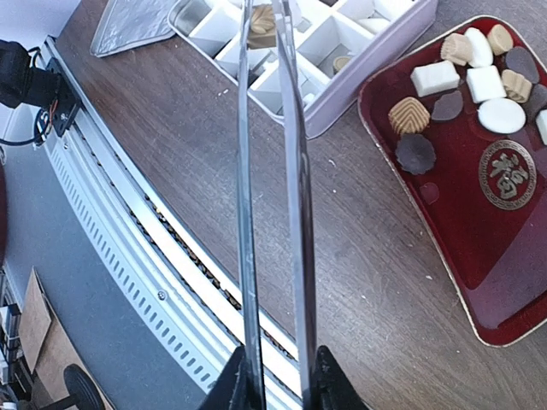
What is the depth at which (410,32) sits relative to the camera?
18.3 centimetres

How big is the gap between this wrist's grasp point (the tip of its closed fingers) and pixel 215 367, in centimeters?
21.3

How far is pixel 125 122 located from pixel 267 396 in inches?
13.57

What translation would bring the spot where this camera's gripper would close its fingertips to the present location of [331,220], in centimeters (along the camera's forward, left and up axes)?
(13.6, -4.1, 4.0)

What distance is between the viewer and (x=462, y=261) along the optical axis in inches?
7.50

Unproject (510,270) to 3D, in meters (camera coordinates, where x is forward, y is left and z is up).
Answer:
(0.176, -0.186, -0.054)

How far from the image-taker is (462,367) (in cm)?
18.5

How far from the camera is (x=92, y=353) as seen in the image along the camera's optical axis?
0.333 meters

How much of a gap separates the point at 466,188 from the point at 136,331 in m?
0.371

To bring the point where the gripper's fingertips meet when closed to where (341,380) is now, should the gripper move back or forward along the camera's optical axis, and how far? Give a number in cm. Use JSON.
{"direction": "back", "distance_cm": 2.5}

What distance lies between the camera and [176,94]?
0.283 metres

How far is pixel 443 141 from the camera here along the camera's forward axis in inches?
7.72

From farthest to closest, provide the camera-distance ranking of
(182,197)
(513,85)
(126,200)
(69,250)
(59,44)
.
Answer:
(59,44)
(69,250)
(126,200)
(182,197)
(513,85)

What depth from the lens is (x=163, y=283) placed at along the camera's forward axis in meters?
0.280

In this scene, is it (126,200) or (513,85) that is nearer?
(513,85)

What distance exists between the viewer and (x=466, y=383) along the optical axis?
7.19 inches

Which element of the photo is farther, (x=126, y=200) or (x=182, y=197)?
(x=126, y=200)

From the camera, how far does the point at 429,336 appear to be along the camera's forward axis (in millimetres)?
198

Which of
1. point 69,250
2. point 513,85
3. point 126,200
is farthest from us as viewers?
point 69,250

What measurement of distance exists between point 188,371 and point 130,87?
1.122 feet

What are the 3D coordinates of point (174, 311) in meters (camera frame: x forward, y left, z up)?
(0.276, 0.107, -0.113)

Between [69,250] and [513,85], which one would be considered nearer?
[513,85]

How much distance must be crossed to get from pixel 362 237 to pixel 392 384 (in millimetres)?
138

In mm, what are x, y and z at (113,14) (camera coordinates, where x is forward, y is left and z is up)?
(332, 254, 292)

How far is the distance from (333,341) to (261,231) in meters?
0.114

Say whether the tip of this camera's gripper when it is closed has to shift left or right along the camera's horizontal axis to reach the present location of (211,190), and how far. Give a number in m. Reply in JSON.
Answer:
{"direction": "left", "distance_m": 0.063}

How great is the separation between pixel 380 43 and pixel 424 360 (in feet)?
0.821
